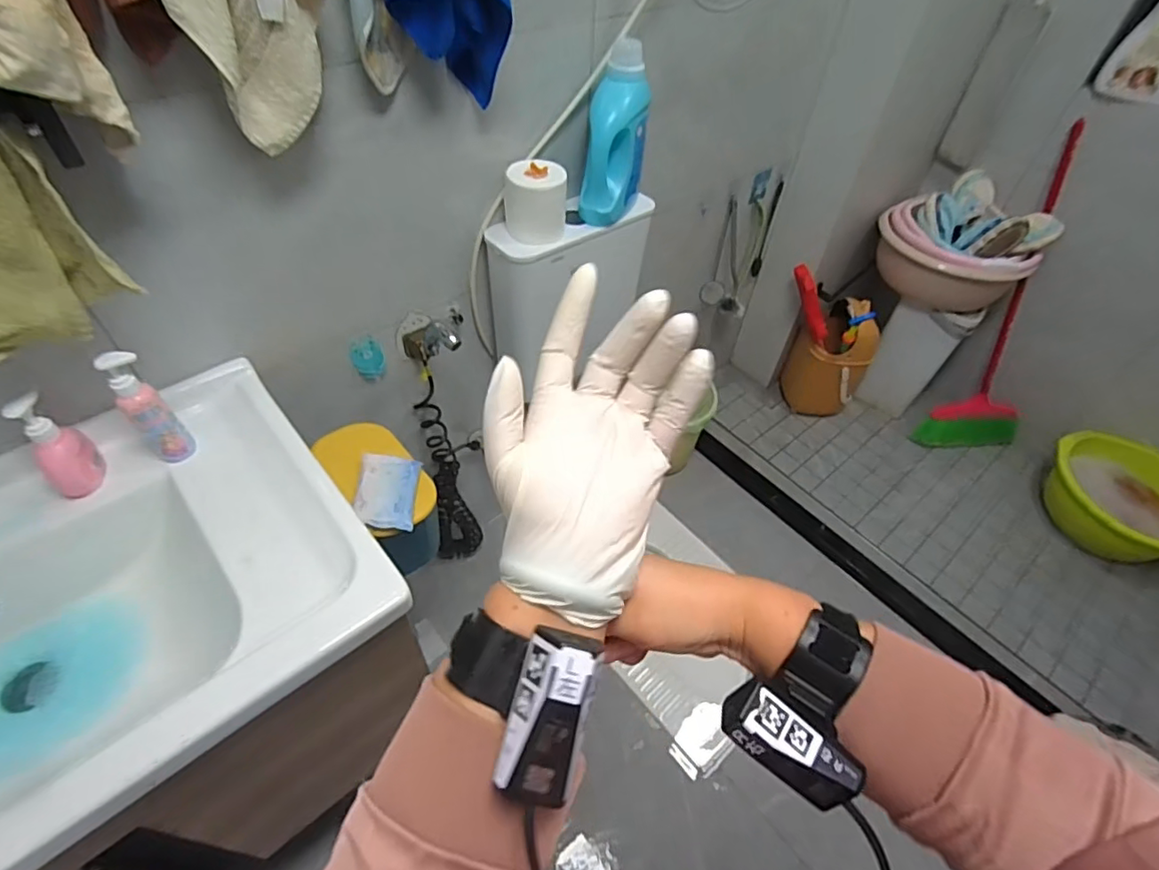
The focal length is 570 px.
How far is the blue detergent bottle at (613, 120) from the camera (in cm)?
94.3
